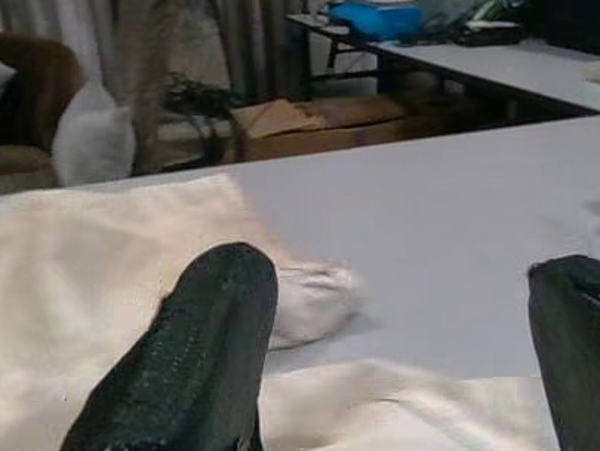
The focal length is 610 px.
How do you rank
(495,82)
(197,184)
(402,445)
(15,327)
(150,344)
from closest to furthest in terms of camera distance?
(150,344), (402,445), (15,327), (197,184), (495,82)

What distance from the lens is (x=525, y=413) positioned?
24.6 centimetres

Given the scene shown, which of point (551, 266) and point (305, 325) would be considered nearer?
point (551, 266)

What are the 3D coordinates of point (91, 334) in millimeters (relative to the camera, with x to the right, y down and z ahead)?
(-106, 56, 320)

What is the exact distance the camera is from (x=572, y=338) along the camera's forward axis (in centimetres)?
8.0

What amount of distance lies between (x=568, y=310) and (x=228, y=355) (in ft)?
0.153

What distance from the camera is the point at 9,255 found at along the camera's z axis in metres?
0.354

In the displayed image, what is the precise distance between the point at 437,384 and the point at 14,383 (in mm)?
180

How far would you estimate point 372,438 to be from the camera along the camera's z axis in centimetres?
21.4

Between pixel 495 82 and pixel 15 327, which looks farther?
pixel 495 82

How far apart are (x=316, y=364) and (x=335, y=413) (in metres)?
0.086

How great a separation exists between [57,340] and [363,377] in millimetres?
157

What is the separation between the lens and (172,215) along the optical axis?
47.2 centimetres

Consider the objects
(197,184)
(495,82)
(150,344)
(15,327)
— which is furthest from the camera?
(495,82)

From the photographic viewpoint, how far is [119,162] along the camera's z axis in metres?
1.196

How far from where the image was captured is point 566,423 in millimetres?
85

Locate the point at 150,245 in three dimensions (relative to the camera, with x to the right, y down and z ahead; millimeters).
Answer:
(-103, 15, 432)

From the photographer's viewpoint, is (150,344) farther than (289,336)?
No

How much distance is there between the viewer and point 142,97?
1216mm

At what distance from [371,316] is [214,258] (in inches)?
10.87

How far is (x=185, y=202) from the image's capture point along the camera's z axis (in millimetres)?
488

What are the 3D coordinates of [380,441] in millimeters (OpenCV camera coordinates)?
(29, 77, 211)
